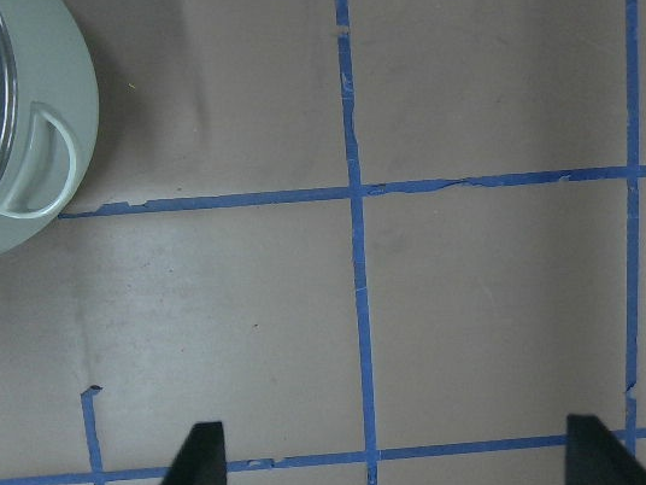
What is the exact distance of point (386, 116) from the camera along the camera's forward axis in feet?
1.501

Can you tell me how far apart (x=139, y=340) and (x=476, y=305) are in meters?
0.292

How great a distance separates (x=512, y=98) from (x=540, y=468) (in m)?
0.332

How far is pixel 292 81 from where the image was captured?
45.4 centimetres

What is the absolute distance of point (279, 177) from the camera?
18.40 inches

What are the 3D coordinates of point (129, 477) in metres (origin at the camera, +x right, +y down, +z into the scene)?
(-0.172, 0.209, 0.513)

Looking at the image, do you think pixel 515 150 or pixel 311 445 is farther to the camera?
pixel 311 445

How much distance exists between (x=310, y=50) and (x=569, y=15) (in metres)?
0.213

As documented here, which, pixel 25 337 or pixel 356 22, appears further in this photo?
pixel 25 337

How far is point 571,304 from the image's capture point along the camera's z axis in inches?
18.95

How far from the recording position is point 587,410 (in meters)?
0.497

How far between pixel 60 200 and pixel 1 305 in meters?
0.201

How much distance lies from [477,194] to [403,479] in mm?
264

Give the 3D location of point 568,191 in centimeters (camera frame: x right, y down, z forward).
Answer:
(20.8, -4.3, 46.5)

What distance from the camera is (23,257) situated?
1.582ft

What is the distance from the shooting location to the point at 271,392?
1.634 feet

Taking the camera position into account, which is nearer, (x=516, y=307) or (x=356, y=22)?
(x=356, y=22)

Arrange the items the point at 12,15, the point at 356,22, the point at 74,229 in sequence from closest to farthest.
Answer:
the point at 12,15 → the point at 356,22 → the point at 74,229

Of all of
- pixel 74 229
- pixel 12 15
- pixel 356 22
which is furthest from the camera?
pixel 74 229

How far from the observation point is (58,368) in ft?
1.631

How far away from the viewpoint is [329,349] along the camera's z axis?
0.491 metres

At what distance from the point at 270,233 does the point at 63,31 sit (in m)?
0.210

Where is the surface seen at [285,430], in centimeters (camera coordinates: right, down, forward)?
(-3.3, 16.6, 50.3)
